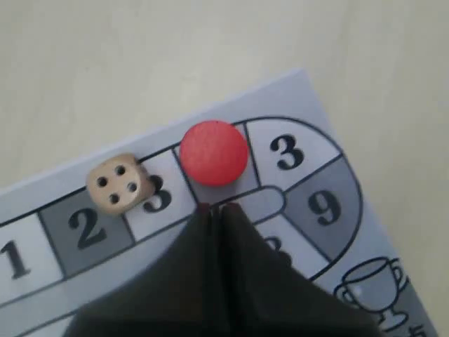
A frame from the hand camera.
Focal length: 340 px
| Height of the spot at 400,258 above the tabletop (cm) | 0.0 |
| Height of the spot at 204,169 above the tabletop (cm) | 5.5 |
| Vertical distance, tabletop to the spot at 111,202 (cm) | 2.7 |
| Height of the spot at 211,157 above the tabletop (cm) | 5.5 |
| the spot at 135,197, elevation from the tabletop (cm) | 3.0 |
